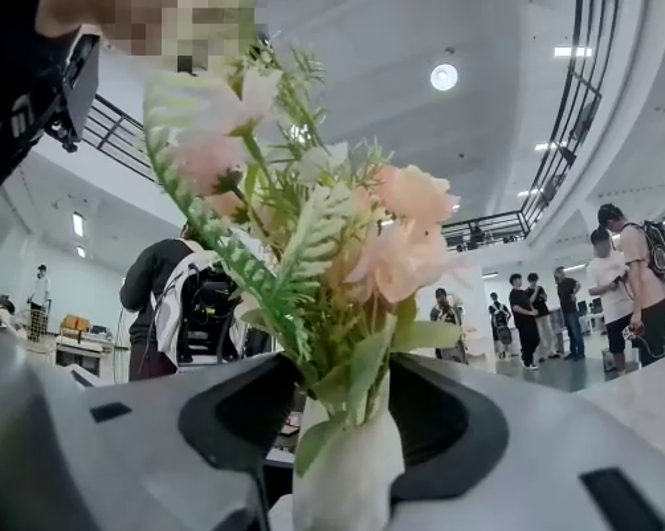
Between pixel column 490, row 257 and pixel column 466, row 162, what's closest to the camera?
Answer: pixel column 490, row 257
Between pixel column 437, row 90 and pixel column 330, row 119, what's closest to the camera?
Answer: pixel column 437, row 90
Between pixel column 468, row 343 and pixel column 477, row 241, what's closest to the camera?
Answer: pixel column 468, row 343
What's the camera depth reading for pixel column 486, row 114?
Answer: 2.91m
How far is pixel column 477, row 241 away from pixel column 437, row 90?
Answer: 3.49m
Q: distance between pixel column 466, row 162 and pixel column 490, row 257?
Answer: 2.73m
